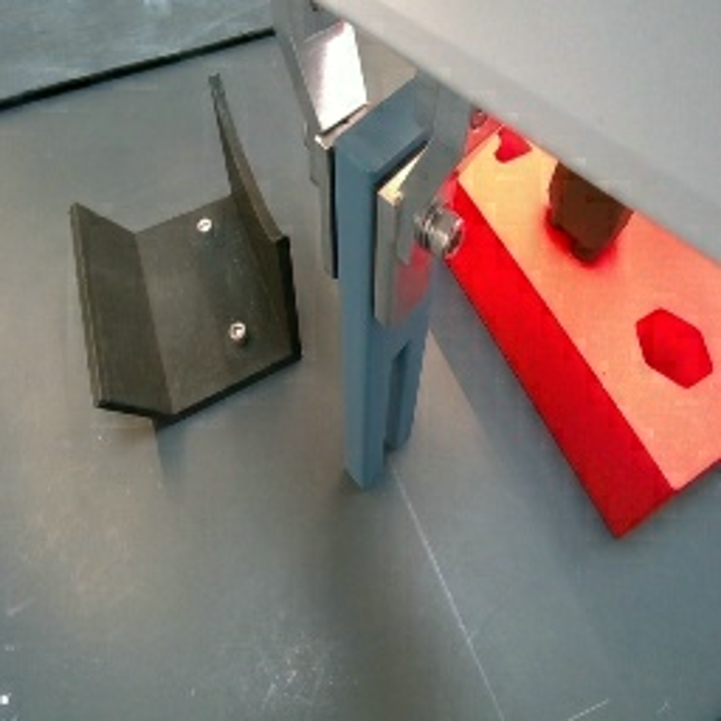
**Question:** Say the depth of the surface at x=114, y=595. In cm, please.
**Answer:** 21

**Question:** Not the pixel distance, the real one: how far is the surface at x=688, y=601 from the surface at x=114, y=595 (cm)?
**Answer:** 28

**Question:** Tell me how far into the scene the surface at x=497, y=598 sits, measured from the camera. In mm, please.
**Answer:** 210

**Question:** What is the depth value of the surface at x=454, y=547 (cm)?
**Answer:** 22

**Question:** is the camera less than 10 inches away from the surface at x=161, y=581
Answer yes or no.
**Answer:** yes

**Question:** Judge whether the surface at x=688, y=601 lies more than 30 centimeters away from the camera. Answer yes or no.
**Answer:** no

